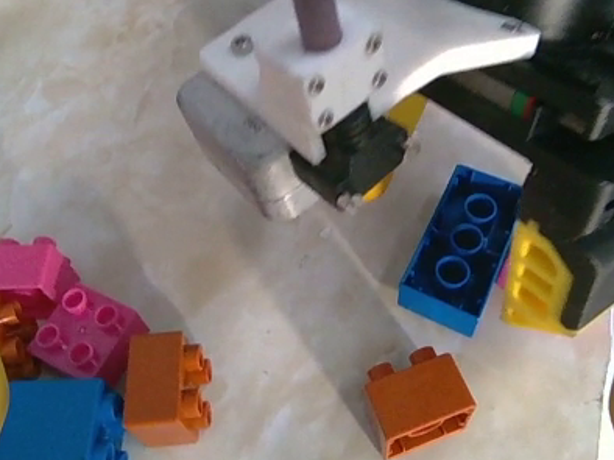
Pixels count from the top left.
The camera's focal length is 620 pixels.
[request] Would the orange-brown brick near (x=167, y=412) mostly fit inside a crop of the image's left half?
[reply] Yes
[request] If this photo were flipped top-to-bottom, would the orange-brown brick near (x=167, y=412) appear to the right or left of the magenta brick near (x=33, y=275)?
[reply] Right
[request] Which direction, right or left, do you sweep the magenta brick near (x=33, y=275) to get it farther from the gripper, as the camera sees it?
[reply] Left
